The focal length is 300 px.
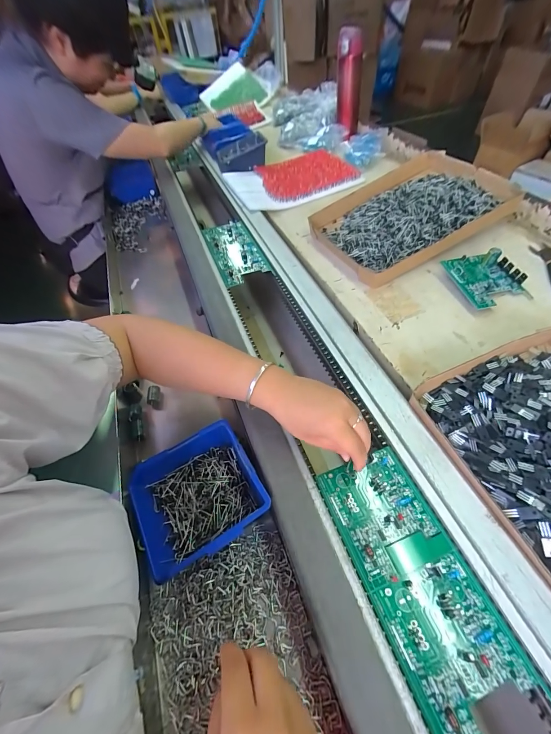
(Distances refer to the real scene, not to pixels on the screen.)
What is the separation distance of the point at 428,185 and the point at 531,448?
1.733 ft

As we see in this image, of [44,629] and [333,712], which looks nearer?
[44,629]

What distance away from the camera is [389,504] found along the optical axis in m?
0.31

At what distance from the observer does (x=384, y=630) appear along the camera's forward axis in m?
0.25

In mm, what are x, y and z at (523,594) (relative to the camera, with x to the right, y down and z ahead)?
(208, 191, 249)

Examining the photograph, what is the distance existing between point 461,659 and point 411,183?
2.387 feet

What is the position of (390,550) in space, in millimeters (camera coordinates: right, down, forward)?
(110, 175, 284)

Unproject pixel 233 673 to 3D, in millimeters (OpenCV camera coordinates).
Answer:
(-28, 207, 202)

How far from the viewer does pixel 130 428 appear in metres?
0.42

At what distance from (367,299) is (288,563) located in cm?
40.2

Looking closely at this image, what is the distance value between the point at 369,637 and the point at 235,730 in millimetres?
119

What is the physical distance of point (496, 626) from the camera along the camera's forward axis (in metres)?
0.25

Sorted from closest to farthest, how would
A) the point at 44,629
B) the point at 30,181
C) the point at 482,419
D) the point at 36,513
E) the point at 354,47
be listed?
1. the point at 44,629
2. the point at 36,513
3. the point at 482,419
4. the point at 354,47
5. the point at 30,181

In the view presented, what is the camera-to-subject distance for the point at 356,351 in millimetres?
420

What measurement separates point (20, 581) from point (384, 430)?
33.7 centimetres

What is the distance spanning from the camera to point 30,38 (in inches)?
25.98

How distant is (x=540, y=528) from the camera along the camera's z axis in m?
0.27

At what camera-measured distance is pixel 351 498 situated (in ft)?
1.03

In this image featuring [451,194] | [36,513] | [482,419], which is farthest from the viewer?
[451,194]

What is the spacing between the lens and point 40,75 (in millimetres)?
668

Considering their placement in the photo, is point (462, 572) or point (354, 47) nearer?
point (462, 572)

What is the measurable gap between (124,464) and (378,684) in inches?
13.39

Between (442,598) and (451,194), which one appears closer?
(442,598)
